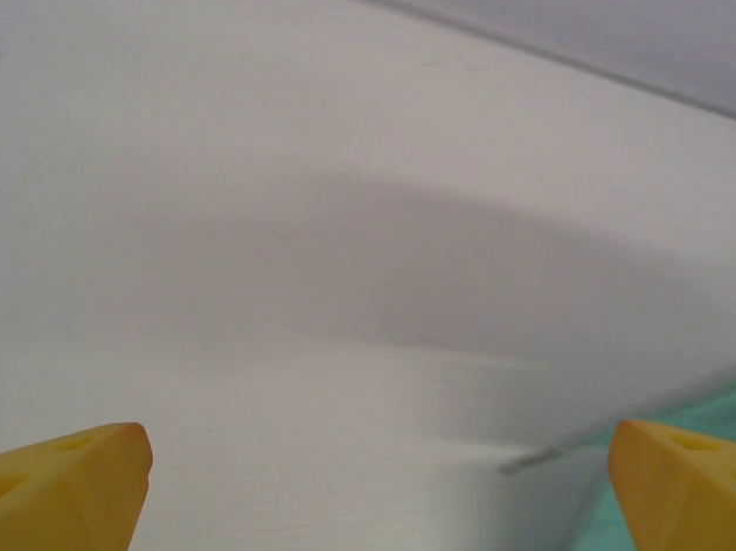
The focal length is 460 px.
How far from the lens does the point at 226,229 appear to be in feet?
0.864

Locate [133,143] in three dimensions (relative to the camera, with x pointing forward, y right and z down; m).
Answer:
(0.267, -0.139, -0.078)

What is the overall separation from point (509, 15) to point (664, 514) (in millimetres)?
485

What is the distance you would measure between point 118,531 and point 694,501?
99 millimetres

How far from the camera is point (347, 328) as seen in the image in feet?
0.861

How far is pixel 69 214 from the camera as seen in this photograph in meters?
0.238

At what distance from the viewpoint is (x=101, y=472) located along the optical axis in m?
0.079

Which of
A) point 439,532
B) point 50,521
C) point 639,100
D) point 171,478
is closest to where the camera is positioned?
point 50,521

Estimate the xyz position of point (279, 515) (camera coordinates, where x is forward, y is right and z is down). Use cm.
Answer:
(21.2, -4.1, 11.2)

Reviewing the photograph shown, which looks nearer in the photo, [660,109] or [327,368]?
[327,368]

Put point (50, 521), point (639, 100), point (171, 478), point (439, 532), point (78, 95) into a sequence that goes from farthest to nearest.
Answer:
1. point (639, 100)
2. point (78, 95)
3. point (439, 532)
4. point (171, 478)
5. point (50, 521)

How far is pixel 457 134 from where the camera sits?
0.361 metres

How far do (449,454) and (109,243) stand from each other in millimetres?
215

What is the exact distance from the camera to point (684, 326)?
355 millimetres

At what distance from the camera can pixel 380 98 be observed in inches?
13.77

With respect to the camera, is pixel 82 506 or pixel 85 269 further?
pixel 85 269

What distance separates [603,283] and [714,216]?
18.0 centimetres

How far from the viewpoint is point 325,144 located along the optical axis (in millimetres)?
314

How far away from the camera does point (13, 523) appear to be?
2.38 inches

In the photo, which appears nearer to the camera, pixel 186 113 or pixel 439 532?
pixel 439 532

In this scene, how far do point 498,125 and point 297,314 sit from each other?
243 mm

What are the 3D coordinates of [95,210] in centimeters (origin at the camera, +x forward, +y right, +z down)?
(24.3, -14.7, -3.5)

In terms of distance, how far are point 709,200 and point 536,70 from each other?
0.207m
